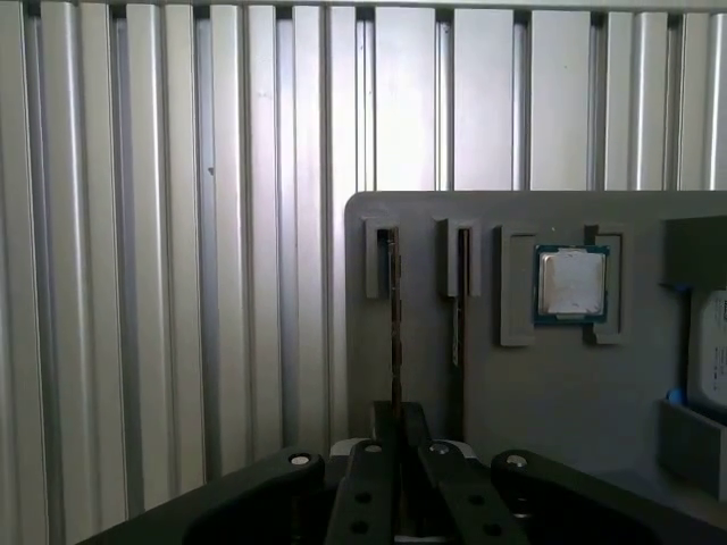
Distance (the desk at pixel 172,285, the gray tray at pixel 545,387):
19.2 cm
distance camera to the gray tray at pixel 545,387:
22.3 cm
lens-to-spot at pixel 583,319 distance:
21.2 cm
